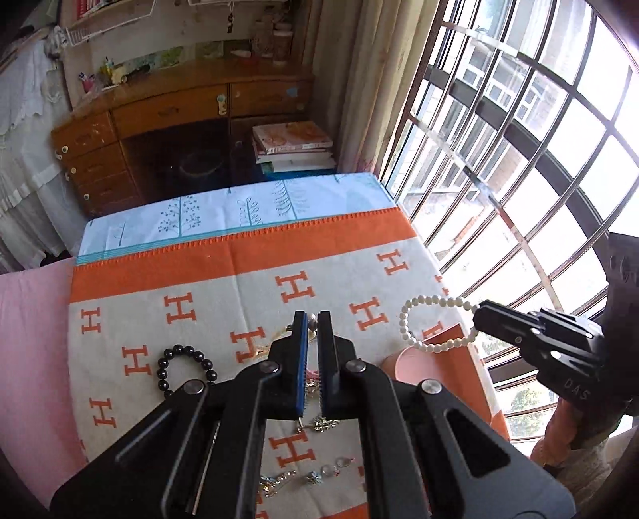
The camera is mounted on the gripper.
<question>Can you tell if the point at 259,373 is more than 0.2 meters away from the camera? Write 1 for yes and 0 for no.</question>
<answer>0</answer>
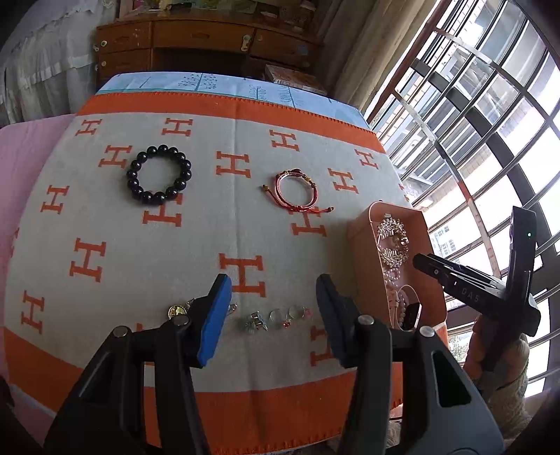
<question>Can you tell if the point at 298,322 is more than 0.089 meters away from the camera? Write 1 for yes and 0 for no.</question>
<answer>1</answer>
